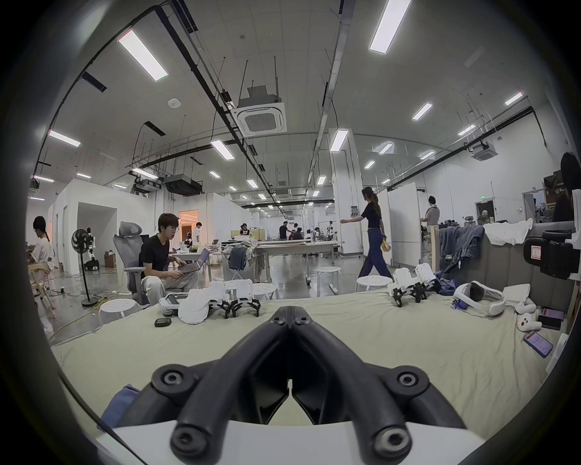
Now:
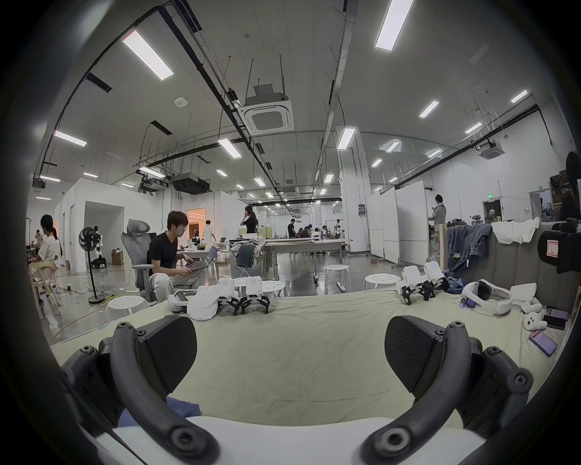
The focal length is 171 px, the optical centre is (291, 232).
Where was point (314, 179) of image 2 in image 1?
[307, 180]
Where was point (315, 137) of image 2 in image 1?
[308, 139]
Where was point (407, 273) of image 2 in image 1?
[398, 275]
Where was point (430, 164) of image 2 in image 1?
[423, 166]
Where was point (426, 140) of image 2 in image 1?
[419, 143]
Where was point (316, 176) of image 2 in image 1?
[309, 178]
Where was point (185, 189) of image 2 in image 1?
[178, 191]
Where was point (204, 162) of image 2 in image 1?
[196, 164]
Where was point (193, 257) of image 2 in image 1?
[185, 259]
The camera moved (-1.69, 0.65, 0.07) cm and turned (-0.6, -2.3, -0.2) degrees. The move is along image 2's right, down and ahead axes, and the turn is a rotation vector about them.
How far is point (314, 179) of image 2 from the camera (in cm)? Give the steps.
Same point in image 1: (307, 180)
Lens distortion: small
With the camera's turn undone = (307, 180) rotated by (0.6, 2.3, 0.2) degrees = (314, 178)
Parallax in y = 178 - 179 = -1 px, too small to triangulate
Depth by eye ≈ 783.6 cm
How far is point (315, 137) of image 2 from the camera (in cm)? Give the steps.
Same point in image 1: (308, 139)
Lens distortion: too large to triangulate
Depth by eye ≈ 630.7 cm
